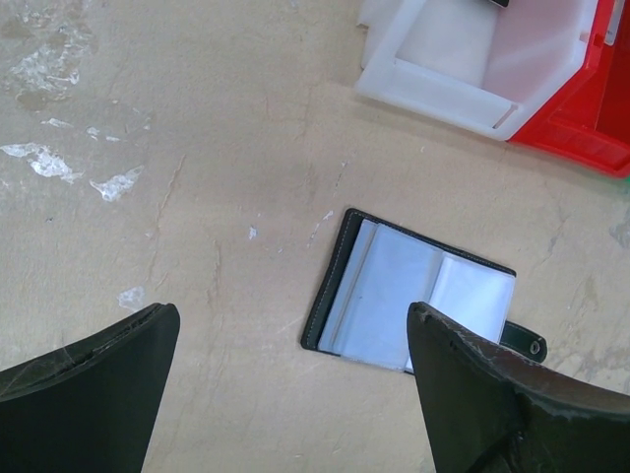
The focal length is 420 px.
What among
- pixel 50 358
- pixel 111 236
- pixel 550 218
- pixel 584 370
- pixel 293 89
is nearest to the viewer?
pixel 50 358

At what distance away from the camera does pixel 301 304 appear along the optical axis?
0.297 m

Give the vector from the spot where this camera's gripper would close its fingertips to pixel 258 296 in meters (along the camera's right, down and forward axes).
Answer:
(-0.030, 0.014, 0.138)

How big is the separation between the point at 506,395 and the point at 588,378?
0.403 meters

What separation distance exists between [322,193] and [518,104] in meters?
0.141

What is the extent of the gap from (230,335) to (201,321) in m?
0.022

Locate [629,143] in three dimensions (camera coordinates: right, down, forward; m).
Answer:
(0.248, -0.073, 0.333)

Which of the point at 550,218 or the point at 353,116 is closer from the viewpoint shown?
the point at 353,116

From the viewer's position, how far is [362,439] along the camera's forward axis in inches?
12.79

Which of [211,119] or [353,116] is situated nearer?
[211,119]

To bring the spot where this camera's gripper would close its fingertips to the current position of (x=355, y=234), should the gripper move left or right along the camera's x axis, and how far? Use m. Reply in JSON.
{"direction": "right", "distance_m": 0.037}

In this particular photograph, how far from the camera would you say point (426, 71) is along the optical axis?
25.7 cm

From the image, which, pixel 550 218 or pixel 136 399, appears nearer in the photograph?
pixel 136 399

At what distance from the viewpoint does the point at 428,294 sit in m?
0.317

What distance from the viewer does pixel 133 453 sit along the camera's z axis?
0.110m

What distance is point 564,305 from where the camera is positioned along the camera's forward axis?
1.230 feet

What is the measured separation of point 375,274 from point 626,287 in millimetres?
271

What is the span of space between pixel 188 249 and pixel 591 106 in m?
0.347

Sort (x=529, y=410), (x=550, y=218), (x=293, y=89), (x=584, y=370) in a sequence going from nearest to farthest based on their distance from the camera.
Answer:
(x=529, y=410), (x=293, y=89), (x=550, y=218), (x=584, y=370)

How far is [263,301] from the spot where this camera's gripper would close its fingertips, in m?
0.143

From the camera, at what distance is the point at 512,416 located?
0.240 ft

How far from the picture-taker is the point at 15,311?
0.792 ft

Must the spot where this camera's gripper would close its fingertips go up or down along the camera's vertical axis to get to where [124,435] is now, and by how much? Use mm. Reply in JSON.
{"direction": "down", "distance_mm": 23}

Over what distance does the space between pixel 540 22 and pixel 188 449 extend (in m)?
0.367

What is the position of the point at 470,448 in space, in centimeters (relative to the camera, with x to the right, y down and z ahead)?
(3.4, 4.6, 9.2)

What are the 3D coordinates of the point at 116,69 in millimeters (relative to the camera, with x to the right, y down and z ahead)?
(-116, -97, 245)

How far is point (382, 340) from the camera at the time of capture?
0.994 ft
